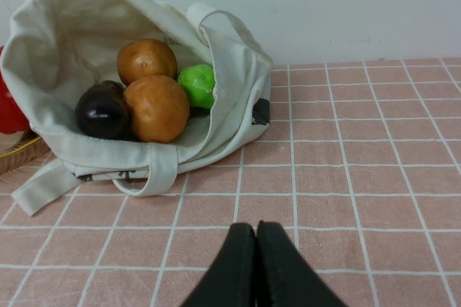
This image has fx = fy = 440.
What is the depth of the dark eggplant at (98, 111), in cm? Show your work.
Real size ≈ 4.3 cm
Edge pixels: (74, 114), (128, 109)
Size in pixels = √((128 − 74)² + (114 − 109)²) = 54 px
Distance from the camera = focal length × real size / size in pixels = 440 × 4.3 / 54 = 35.0 cm
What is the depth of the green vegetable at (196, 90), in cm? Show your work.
Real size ≈ 4.2 cm
Edge pixels: (196, 64), (196, 107)
Size in pixels = 107 − 64 = 43 px
Distance from the camera = focal length × real size / size in pixels = 440 × 4.2 / 43 = 43.0 cm
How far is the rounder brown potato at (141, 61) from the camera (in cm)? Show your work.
Real size ≈ 5.8 cm
Edge pixels: (116, 65), (174, 56)
Size in pixels = √((174 − 116)² + (65 − 56)²) = 59 px
Distance from the camera = focal length × real size / size in pixels = 440 × 5.8 / 59 = 43.3 cm
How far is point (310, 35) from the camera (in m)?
0.537
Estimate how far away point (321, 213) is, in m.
0.335
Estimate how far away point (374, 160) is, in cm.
38.5
